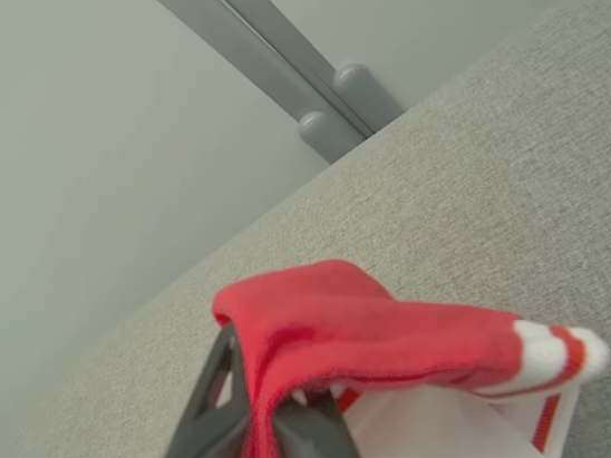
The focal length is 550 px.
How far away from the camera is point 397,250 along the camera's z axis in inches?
10.35

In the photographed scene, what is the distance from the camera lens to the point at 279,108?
0.627 meters

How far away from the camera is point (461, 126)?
288 millimetres

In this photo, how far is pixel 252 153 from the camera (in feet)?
2.160

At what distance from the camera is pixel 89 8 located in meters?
0.514

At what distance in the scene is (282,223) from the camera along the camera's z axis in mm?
340

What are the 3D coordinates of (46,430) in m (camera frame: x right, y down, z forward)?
(-0.204, 0.158, 0.398)

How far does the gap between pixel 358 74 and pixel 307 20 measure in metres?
0.081

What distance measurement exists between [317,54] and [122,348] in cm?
37.0

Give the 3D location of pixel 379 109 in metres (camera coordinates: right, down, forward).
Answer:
(0.080, -0.132, 0.650)

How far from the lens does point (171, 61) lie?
0.567m

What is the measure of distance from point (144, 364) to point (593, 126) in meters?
0.282

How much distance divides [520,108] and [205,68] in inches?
15.18

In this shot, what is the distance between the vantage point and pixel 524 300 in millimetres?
210

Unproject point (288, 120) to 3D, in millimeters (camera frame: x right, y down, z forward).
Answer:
(-22, -120, 639)

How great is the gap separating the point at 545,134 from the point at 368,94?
0.405 meters

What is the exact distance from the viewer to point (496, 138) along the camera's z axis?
0.870ft
